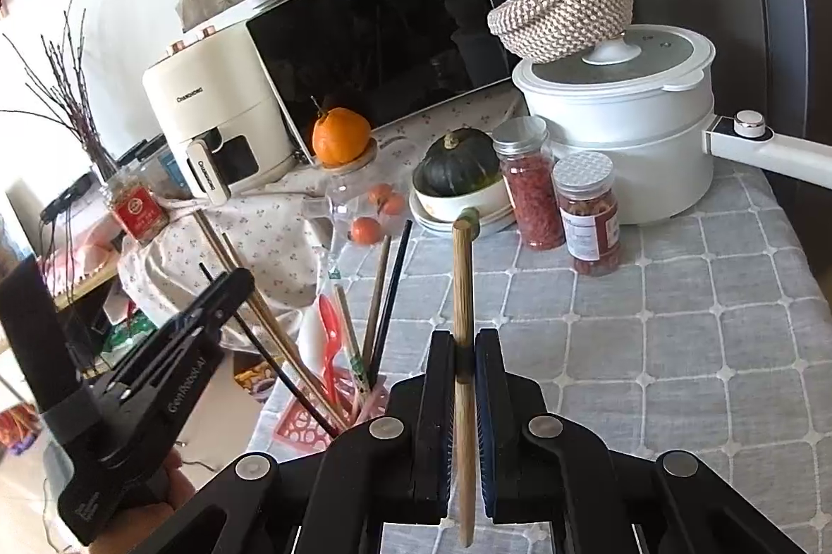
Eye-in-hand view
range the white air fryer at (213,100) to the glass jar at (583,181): 584 mm
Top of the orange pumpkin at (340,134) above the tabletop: 192 mm
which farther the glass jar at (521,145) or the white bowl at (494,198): the white bowl
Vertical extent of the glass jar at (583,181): 115 mm
